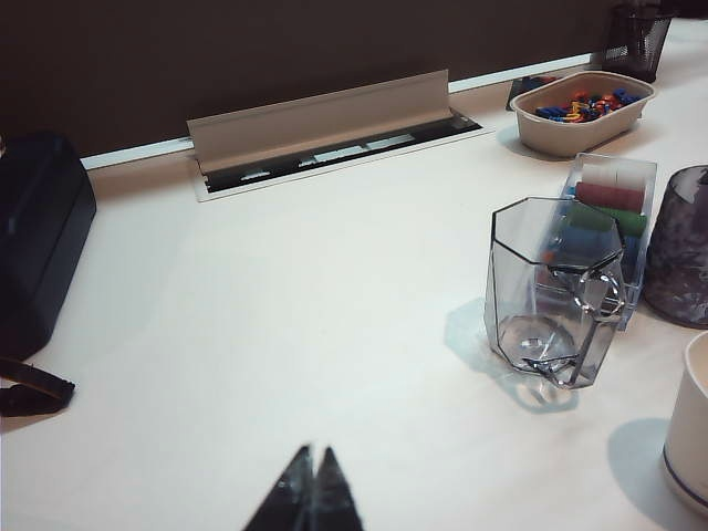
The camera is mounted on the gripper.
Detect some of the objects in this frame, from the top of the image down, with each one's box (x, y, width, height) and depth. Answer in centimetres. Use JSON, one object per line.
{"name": "black mesh pen holder", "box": [602, 4, 73, 79], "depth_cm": 74.9}
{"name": "black case", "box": [0, 133, 96, 228], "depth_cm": 44.9}
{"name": "clear plastic box", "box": [561, 153, 96, 178], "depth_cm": 48.9}
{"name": "dark translucent cup", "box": [643, 166, 65, 163], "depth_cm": 36.6}
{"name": "thread spool", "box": [575, 181, 69, 33], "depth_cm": 46.5}
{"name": "thread spool", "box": [555, 226, 52, 32], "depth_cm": 33.8}
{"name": "black strap", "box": [0, 358, 75, 59], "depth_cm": 35.8}

